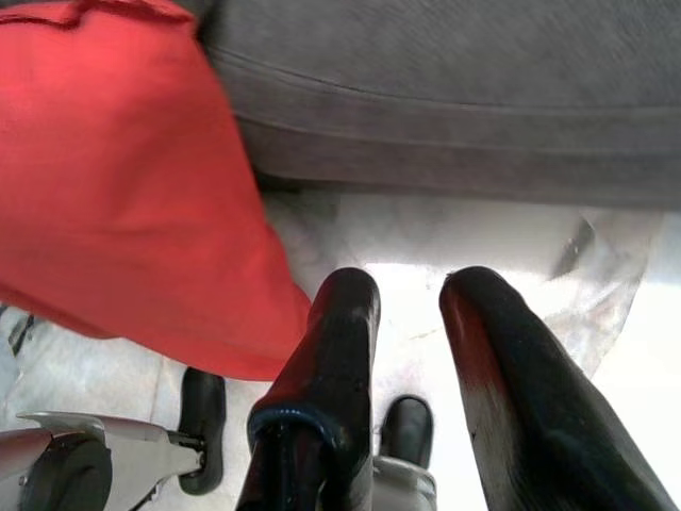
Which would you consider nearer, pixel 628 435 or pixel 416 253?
pixel 628 435

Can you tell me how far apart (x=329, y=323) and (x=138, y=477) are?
0.46m

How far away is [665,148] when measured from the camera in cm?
30.7

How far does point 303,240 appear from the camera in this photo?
2.275 ft

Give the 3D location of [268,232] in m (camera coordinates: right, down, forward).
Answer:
(-0.061, -0.014, 0.369)

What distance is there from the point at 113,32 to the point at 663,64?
295mm

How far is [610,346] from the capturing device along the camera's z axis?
23.83 inches

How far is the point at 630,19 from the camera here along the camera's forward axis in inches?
9.54

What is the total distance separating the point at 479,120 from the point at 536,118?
0.04 meters

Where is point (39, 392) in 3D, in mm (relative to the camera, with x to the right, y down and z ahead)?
(-516, 247, 735)

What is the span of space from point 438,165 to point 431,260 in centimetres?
30.8

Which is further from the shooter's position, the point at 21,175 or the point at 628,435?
the point at 21,175

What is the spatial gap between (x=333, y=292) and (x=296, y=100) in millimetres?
239

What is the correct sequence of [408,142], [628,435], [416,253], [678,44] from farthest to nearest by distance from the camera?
[416,253], [408,142], [678,44], [628,435]

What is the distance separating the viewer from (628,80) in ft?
0.85

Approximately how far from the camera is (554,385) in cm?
6.1

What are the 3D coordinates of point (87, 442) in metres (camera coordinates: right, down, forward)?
(-0.202, 0.155, 0.341)

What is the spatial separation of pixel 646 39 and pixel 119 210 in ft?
1.00

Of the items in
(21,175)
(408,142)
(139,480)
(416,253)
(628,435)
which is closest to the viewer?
(628,435)

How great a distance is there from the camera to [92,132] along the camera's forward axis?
0.18 m

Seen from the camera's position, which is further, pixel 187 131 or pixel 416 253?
pixel 416 253

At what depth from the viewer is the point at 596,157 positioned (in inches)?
12.88

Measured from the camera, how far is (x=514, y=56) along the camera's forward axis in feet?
0.85
